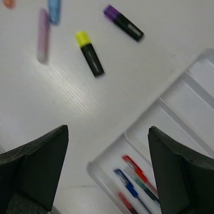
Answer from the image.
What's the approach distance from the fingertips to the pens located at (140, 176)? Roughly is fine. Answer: roughly 4 cm
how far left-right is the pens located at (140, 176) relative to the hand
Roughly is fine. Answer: right by 6 cm
